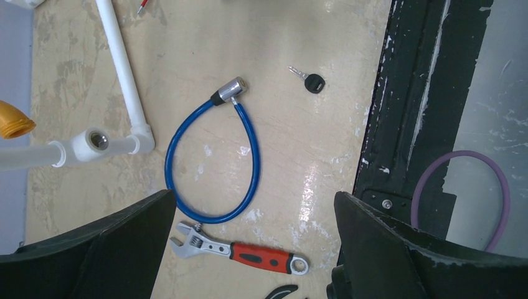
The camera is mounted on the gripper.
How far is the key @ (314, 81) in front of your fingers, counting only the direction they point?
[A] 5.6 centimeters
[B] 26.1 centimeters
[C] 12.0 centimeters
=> [B] 26.1 centimeters
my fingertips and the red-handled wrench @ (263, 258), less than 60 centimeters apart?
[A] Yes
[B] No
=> [A] Yes
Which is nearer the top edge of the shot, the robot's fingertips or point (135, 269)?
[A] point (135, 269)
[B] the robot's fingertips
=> [B] the robot's fingertips
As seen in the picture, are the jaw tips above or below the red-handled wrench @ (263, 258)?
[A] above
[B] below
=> [A] above
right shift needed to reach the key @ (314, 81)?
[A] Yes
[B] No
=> [A] Yes
